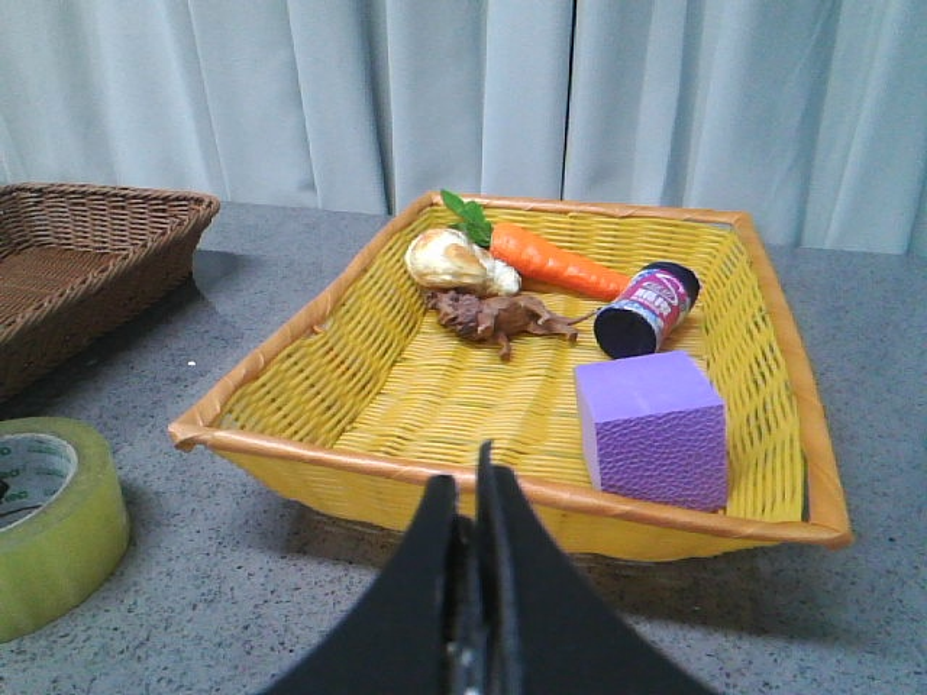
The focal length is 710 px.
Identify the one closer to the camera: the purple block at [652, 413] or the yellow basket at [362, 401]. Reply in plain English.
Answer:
The nearer to the camera, of the purple block at [652, 413] and the yellow basket at [362, 401], is the purple block.
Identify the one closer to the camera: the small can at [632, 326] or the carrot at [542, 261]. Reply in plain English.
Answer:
The nearer to the camera, of the small can at [632, 326] and the carrot at [542, 261], is the small can.
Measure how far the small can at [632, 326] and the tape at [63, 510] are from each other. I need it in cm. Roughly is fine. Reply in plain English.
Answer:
In the real scene, the small can at [632, 326] and the tape at [63, 510] are separated by 35 centimeters, point to point.
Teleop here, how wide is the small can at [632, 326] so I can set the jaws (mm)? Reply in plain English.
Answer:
The span of the small can at [632, 326] from edge to edge is 43 millimeters.
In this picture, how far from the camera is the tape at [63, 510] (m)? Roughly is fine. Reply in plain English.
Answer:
Relative to the camera, the tape at [63, 510] sits at a depth of 0.33 meters.
